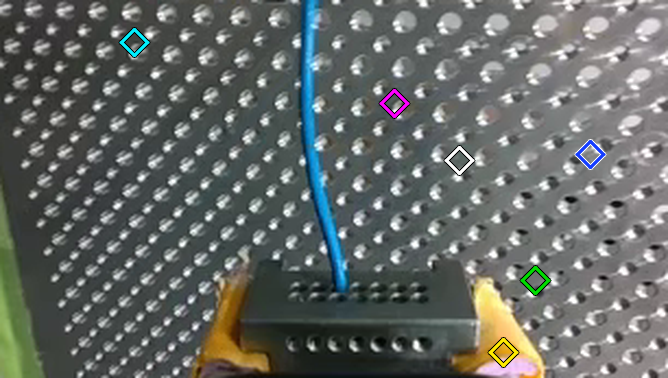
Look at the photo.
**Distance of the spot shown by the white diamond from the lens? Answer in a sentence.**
The distance from the camera to the spot shown by the white diamond is 31.3 cm.

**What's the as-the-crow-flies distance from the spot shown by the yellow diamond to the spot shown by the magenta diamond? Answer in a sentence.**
The direct distance between the spot shown by the yellow diamond and the spot shown by the magenta diamond works out to 21.3 cm.

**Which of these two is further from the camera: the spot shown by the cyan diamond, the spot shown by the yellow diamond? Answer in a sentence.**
Of the spot shown by the cyan diamond and the spot shown by the yellow diamond, the camera is farther from the spot shown by the cyan diamond.

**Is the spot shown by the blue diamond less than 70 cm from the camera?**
yes

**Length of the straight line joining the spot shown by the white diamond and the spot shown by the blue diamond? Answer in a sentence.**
In the real scene, the spot shown by the white diamond and the spot shown by the blue diamond are separated by 5.8 cm, point to point.

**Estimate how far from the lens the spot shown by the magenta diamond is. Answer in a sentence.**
The spot shown by the magenta diamond has a depth from the camera of 31.2 cm.

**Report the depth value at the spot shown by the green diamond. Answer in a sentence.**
Along the camera's viewing axis, the spot shown by the green diamond is 32.6 cm out.

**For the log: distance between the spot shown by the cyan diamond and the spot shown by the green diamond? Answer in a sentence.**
The segment joining the spot shown by the cyan diamond and the spot shown by the green diamond has a length of 23.7 cm.

